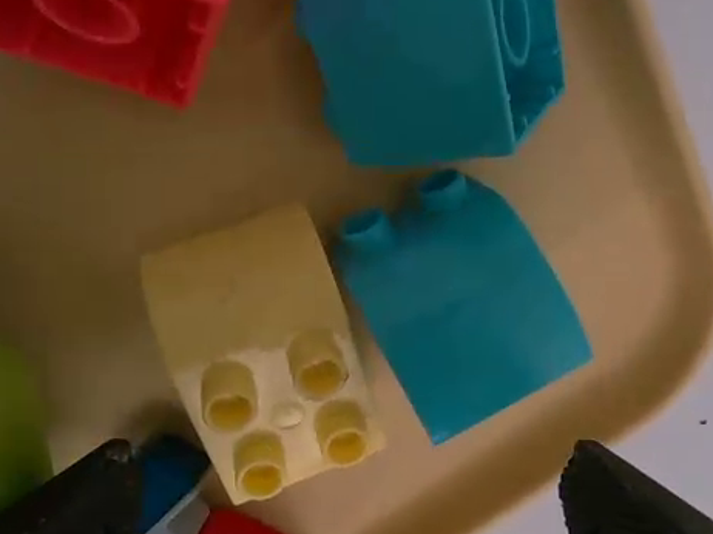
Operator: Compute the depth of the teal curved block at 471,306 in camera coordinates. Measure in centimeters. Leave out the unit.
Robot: 10.2
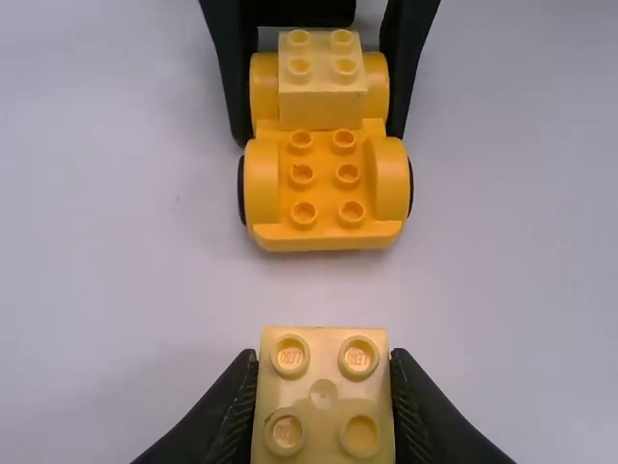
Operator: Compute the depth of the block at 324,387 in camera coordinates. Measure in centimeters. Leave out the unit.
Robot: 8.7
